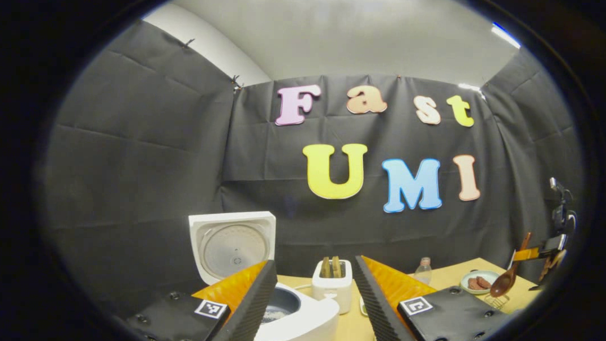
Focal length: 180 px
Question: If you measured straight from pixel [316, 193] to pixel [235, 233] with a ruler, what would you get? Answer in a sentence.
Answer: They're about 0.551 m apart.

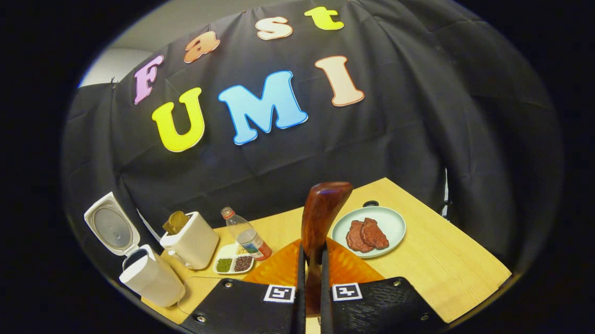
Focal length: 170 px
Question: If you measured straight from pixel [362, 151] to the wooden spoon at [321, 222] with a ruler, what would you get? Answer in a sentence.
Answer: They're about 0.747 m apart.

